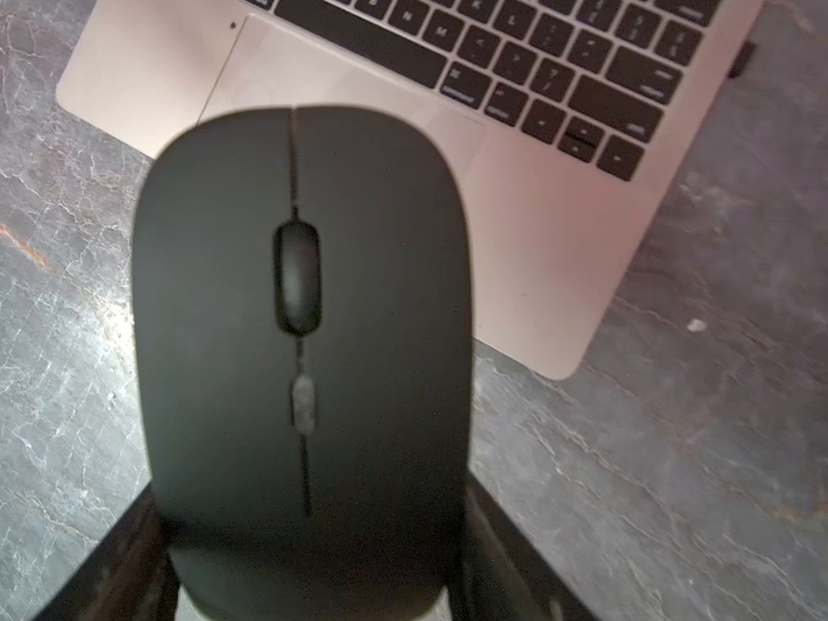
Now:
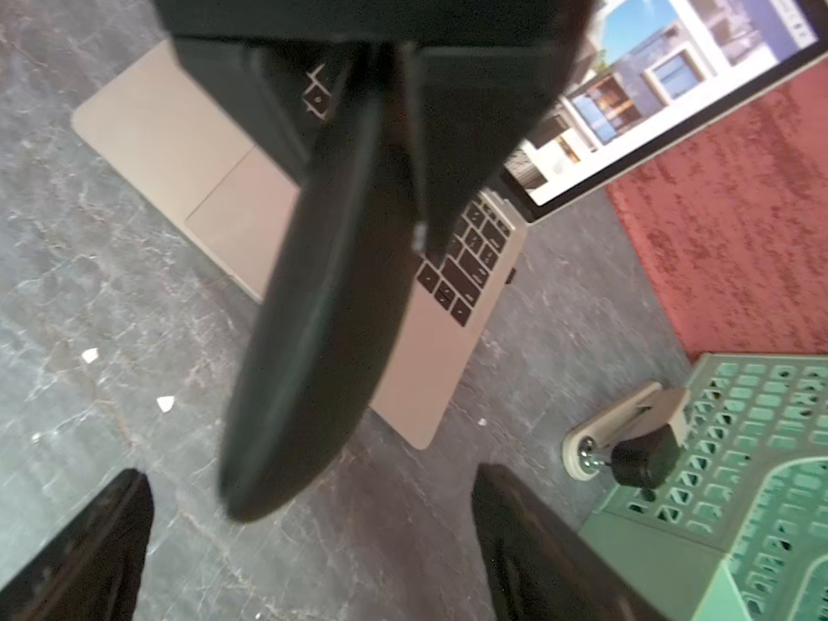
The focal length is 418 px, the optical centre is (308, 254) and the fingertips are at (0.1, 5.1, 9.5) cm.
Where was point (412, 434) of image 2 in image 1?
[540, 361]
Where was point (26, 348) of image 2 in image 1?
[85, 321]
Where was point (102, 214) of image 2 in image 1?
[112, 181]
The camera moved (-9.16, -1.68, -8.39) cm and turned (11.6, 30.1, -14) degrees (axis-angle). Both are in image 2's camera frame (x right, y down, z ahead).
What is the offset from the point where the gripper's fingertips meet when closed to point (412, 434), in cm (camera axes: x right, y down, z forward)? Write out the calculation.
In image 1: (540, 361)
Lens distortion: small
Corrected for the turn = (540, 361) rotated by (-11.6, -30.1, 14) degrees = (269, 465)
Disparity in x = 269 − 412 = -143 px
Pixels from centre = 269 − 308 = -39 px
Depth = (focal length × move right − pixels from centre × move ahead) ÷ disparity = (418 × (-9.16) − (-39) × (-8.39)) ÷ (-143) = (-3828.88 − 327.21) ÷ (-143) = -4156.09 ÷ (-143) = 29.1 cm
Right of the camera ≈ 7.3 cm
Down from the camera ≈ 11.7 cm
From the fingertips = (right, down, depth) − fingertips = (7.3, 11.7, 29.1) − (0.1, 5.1, 9.5) = (7.2, 6.6, 19.6) cm
Between the fingers? no
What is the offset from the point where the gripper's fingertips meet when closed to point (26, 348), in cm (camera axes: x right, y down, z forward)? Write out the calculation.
In image 1: (85, 321)
Lens distortion: small
Corrected for the turn = (85, 321) rotated by (-11.6, -30.1, 14) degrees = (-438, 352)
Disparity in x = -438 − 26 = -464 px
Pixels from centre = -438 − 308 = -746 px
Depth = (focal length × move right − pixels from centre × move ahead) ÷ disparity = (418 × (-9.16) − (-746) × (-8.39)) ÷ (-464) = (-3828.88 − 6258.94) ÷ (-464) = -10087.82 ÷ (-464) = 21.7 cm
Right of the camera ≈ -14.6 cm
Down from the camera ≈ 4.6 cm
From the fingertips = (right, down, depth) − fingertips = (-14.6, 4.6, 21.7) − (0.1, 5.1, 9.5) = (-14.7, -0.5, 12.2) cm
Between the fingers? no
